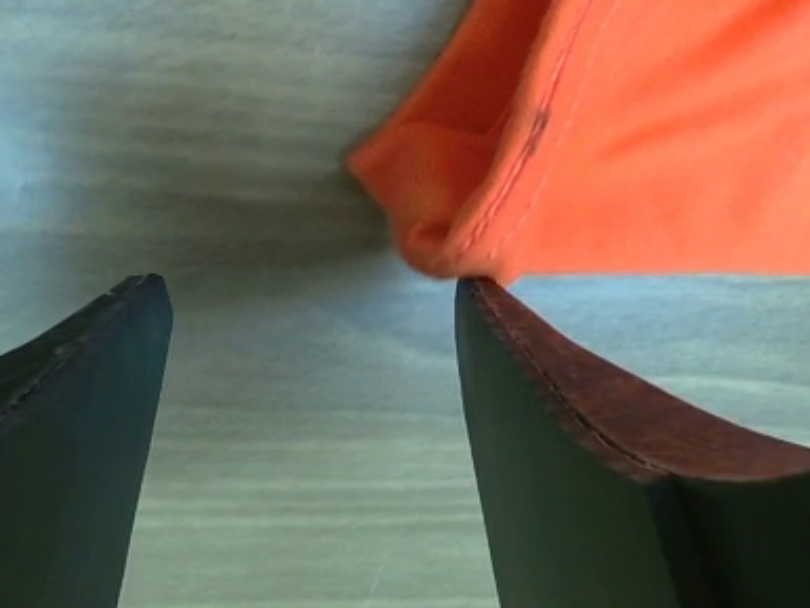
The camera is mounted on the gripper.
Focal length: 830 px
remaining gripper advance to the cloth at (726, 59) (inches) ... 1.5
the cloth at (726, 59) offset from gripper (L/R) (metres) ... 0.080 to the right
